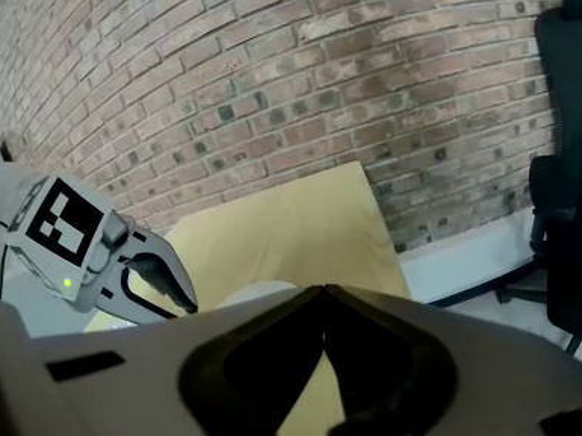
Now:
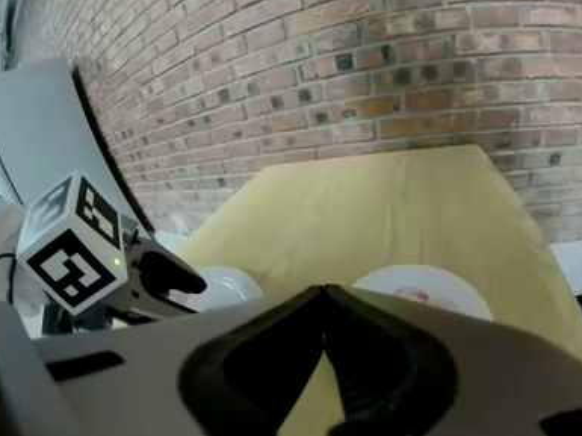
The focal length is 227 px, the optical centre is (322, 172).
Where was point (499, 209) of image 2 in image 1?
[355, 218]
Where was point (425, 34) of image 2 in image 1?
[288, 75]
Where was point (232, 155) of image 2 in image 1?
[151, 212]
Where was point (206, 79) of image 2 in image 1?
[116, 145]
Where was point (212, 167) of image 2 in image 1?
hidden
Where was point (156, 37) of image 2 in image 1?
[70, 110]
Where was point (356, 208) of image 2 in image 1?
[241, 241]
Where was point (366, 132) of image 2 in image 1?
[259, 170]
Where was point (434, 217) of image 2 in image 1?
[299, 237]
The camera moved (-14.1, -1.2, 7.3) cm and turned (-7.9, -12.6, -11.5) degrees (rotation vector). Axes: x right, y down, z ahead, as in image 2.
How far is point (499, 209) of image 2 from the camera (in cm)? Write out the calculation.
In image 1: (355, 218)
Lens distortion: too large to triangulate
Depth by eye ≈ 28.9 cm
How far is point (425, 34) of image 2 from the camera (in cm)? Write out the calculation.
In image 1: (288, 75)
Lens distortion: too large to triangulate
Depth by eye ≈ 43.3 cm
